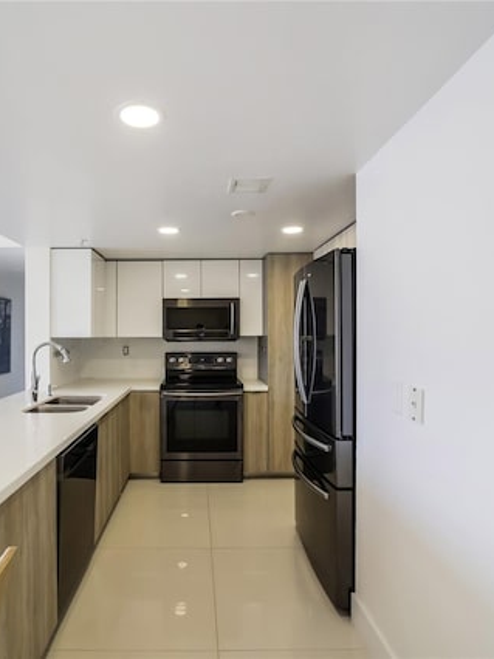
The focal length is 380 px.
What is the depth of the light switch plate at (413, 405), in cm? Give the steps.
Edge pixels: (414, 386), (414, 422)
Physical size ≈ 12.7 cm
Size in pixels = 422 - 386 = 36 px
Depth = focal length · physical size / size in pixels = 380 · 12.7 / 36 = 134.1 cm
